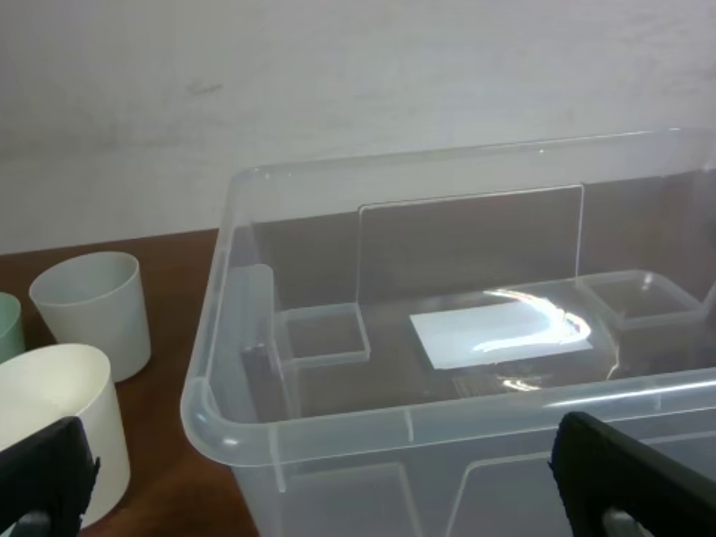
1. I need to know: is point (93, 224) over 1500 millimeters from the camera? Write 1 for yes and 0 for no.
0
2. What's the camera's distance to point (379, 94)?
The camera is 581 millimeters from point (379, 94).
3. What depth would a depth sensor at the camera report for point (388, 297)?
Estimated at 428 millimeters.
